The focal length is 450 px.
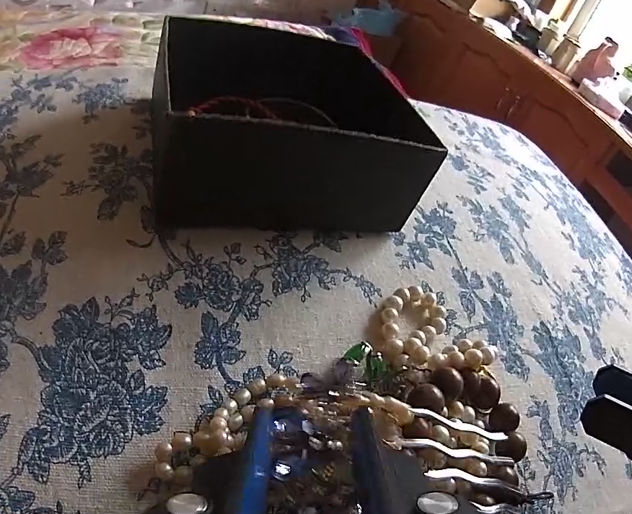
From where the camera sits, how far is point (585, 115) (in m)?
1.141

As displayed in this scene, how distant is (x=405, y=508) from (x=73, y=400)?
0.357 ft

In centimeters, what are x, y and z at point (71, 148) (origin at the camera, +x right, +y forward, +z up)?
(-12.8, 20.6, 6.1)

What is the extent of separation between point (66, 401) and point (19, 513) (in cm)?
4.1

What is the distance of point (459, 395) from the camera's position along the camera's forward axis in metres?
0.159

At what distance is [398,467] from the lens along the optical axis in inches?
3.40

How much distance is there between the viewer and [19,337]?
0.427ft

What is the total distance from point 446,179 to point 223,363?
218mm

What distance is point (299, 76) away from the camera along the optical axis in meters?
0.272

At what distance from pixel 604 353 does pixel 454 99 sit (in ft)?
5.145

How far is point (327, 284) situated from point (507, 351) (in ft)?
0.321

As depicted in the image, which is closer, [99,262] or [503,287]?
[99,262]

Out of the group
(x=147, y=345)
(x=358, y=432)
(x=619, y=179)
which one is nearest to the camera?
(x=358, y=432)

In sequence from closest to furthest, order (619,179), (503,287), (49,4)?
(503,287)
(619,179)
(49,4)

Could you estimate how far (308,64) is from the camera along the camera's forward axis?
0.882ft

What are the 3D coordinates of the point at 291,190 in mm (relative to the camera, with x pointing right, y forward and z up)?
(-10, 190, 29)

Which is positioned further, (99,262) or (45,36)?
(45,36)

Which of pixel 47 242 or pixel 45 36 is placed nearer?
pixel 47 242

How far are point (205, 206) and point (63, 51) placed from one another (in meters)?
0.995

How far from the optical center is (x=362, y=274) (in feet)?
0.679

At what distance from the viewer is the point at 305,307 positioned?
18.2 centimetres

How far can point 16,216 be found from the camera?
0.165 m

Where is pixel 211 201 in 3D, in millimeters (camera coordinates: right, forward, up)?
(-43, 182, 24)
